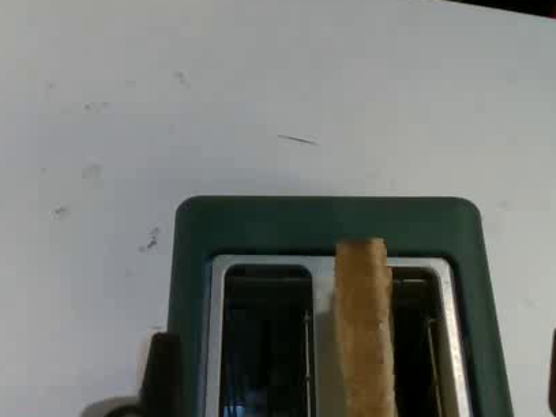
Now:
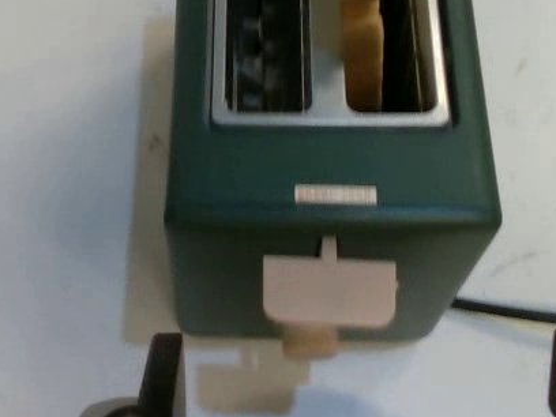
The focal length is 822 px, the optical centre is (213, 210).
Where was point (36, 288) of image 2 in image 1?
out of view
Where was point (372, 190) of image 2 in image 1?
out of view
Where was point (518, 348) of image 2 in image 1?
out of view
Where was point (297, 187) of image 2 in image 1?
out of view
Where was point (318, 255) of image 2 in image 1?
out of view
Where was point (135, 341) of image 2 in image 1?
out of view
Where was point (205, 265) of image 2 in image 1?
out of view
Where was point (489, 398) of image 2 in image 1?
out of view
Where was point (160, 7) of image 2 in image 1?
[157, 325]
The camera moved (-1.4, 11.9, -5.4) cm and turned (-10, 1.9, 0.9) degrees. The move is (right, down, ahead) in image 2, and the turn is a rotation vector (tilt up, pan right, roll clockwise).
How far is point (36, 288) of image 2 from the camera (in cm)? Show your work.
Match in image 1: out of view, so can't triangulate
Estimated depth ~ 46.6 cm
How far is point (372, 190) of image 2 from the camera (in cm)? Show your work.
Match in image 1: out of view, so can't triangulate
Estimated depth ~ 30.8 cm
